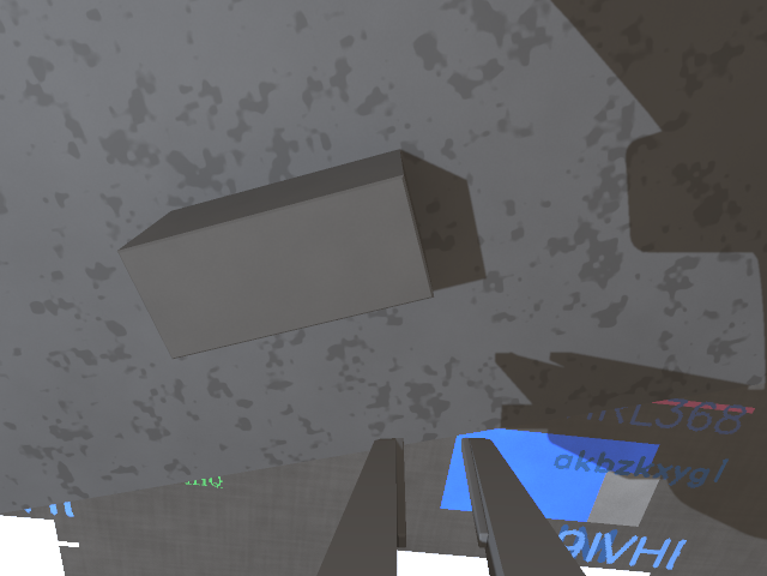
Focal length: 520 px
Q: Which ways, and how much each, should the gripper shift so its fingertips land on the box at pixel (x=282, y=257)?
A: Left 4.8 centimeters, then up 4.0 centimeters, then forward 4.2 centimeters.
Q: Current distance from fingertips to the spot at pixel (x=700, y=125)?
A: Around 16.1 centimeters.
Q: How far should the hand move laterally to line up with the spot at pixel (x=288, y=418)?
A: Left 6.3 centimeters.
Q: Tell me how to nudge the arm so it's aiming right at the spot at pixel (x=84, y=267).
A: Left 14.5 centimeters, then up 1.8 centimeters.
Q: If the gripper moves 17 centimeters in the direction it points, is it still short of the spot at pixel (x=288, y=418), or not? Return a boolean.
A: False
